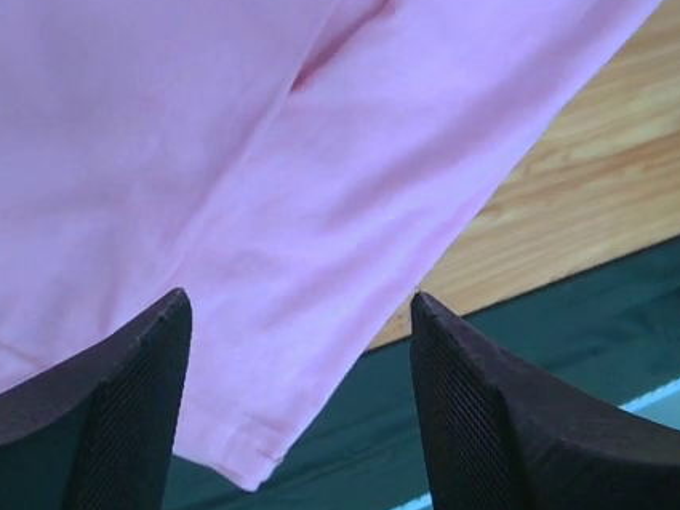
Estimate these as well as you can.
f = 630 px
[INFO] point-to-point distance point (95, 235)–point (85, 58) (inches): 2.7
[INFO] point (154, 363) z-depth (inches): 4.4
[INFO] farther from lens, point (492, 5) or point (85, 58): point (492, 5)
[INFO] point (95, 235) distance from lens (inches): 9.5
